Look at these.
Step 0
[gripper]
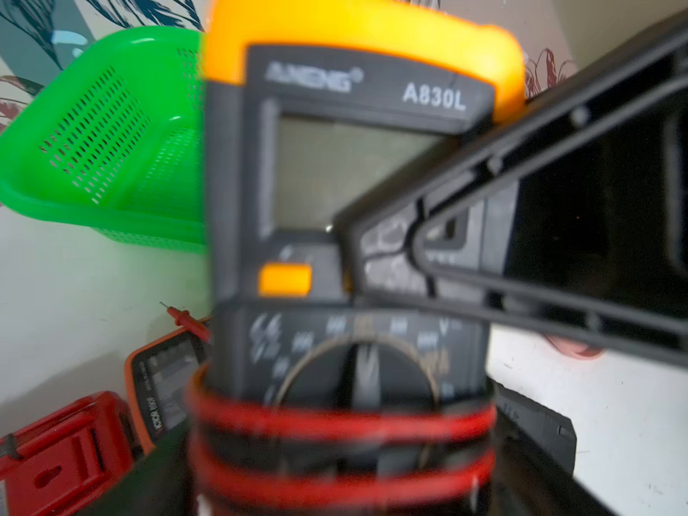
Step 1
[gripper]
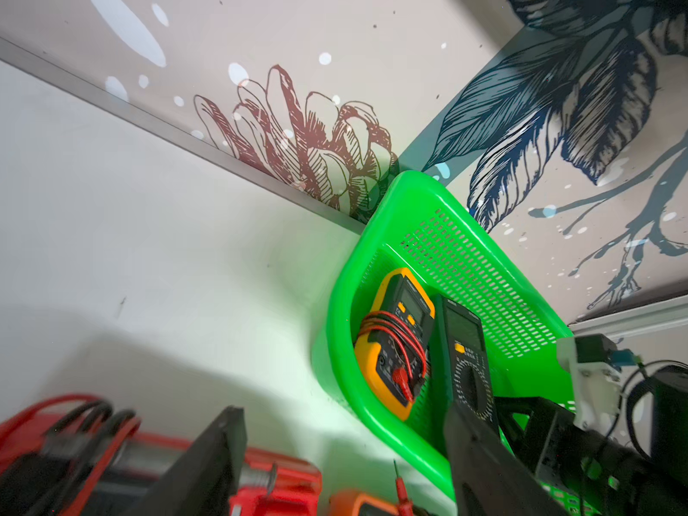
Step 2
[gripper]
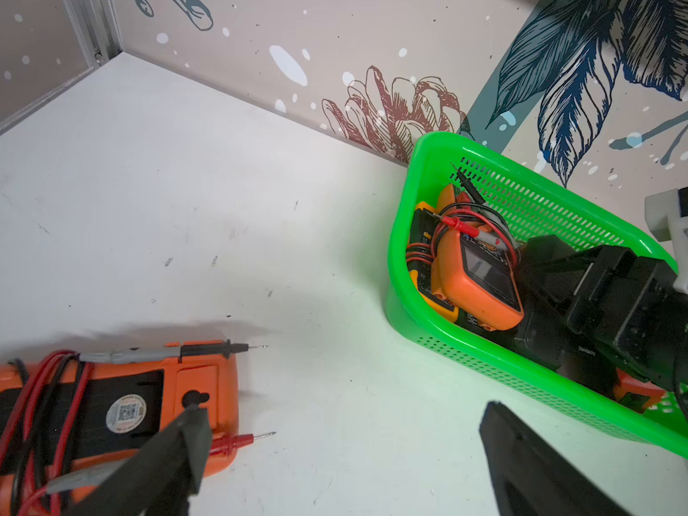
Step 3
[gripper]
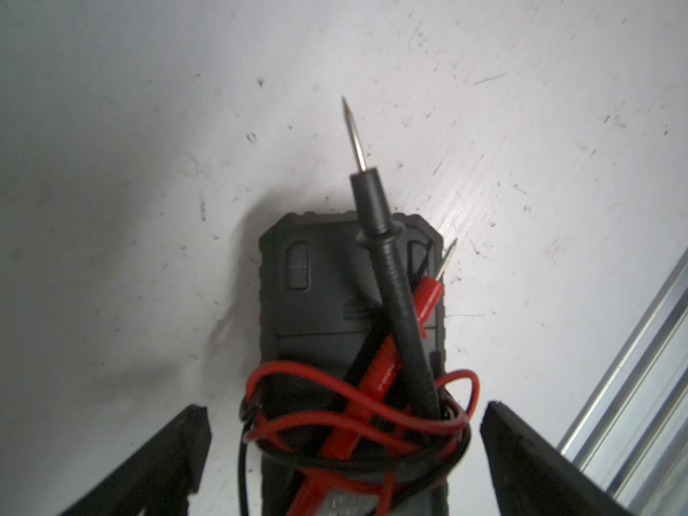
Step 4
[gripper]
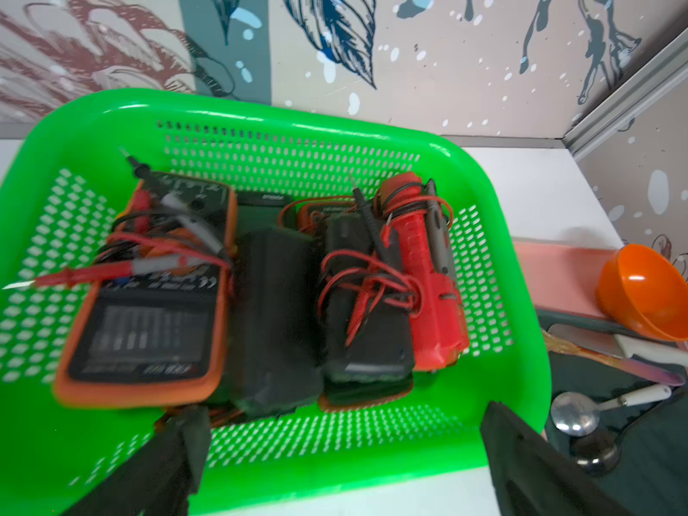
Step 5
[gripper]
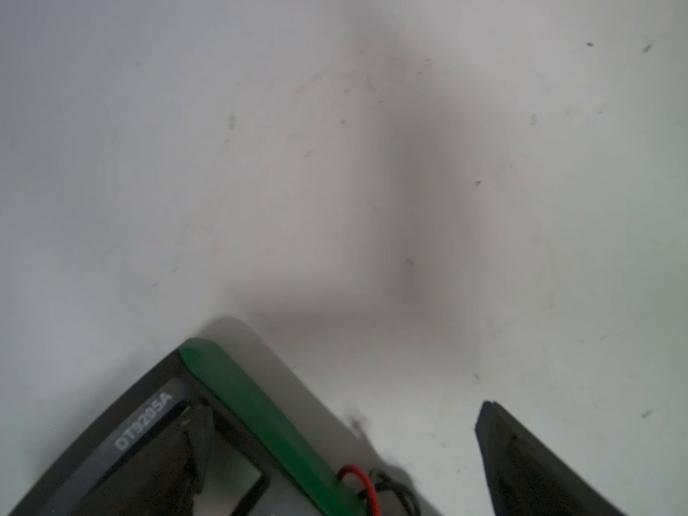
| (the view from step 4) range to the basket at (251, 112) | 9.9 inches |
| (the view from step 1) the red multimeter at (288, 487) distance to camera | 6.8 inches |
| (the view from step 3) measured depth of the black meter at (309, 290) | 3.6 inches |
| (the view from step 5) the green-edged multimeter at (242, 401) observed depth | 4.1 inches |
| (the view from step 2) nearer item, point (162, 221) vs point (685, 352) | Point (685, 352) |
